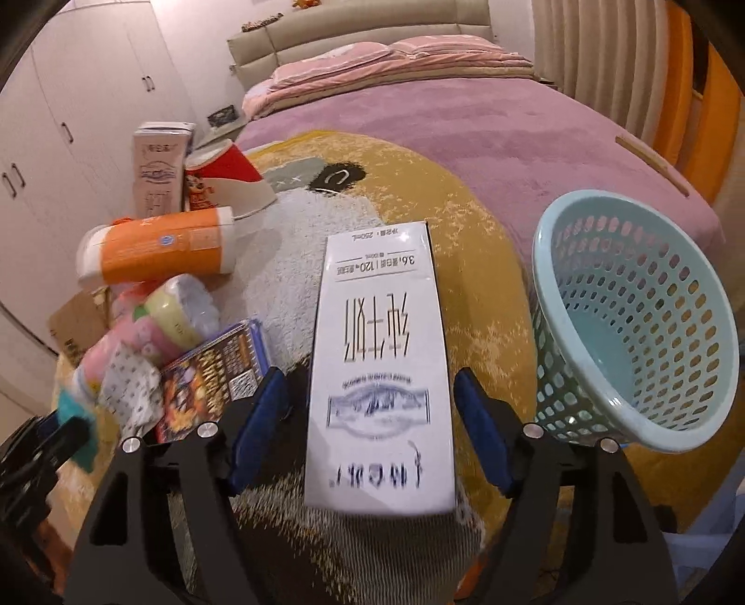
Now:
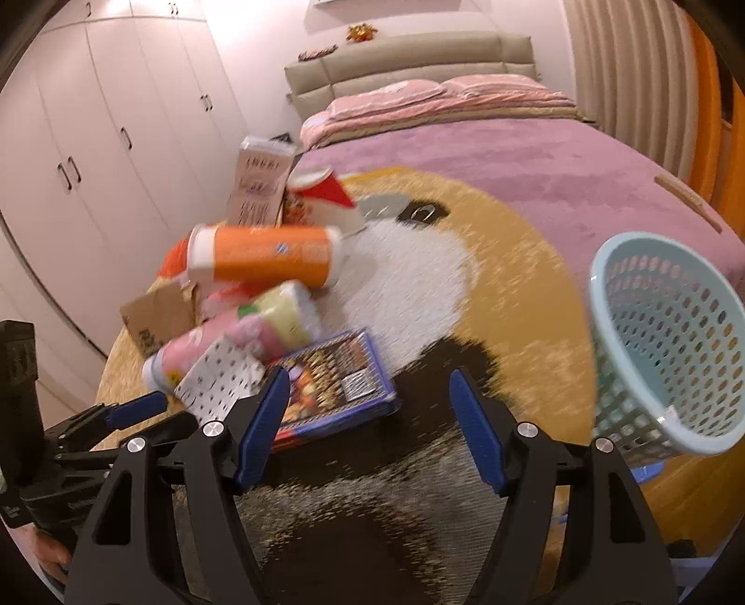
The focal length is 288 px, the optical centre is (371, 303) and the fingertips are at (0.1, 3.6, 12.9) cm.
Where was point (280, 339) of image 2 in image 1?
[171, 341]
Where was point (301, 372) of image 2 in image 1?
[194, 374]
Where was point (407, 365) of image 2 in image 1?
[301, 359]
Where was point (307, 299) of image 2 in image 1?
[198, 292]
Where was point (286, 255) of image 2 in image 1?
[173, 246]
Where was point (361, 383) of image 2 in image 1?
[246, 385]
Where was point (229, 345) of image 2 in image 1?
[126, 351]
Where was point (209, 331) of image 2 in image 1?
[113, 337]
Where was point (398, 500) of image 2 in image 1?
[298, 514]
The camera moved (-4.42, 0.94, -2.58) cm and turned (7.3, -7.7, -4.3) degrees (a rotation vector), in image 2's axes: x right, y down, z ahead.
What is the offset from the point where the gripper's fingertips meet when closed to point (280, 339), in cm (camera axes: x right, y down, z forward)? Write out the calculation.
In image 1: (171, 341)
Lens distortion: too large to triangulate
Estimated depth ~ 17.8 cm
Right of the camera ~ -5.9 cm
Down from the camera ~ 2.4 cm
Offset = (right, down, depth) - fingertips = (-5.9, 2.4, 17.8) - (0.1, 3.6, 12.9) = (-6.0, -1.2, 4.9) cm
Between the fingers? no
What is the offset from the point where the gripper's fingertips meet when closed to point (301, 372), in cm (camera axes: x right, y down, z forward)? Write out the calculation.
In image 1: (194, 374)
Lens distortion: too large to triangulate
Estimated depth ~ 17.6 cm
Right of the camera ~ -4.5 cm
Down from the camera ~ 4.4 cm
Offset = (right, down, depth) - fingertips = (-4.5, 4.4, 17.6) - (0.1, 3.6, 12.9) = (-4.6, 0.8, 4.7) cm
Between the fingers? no
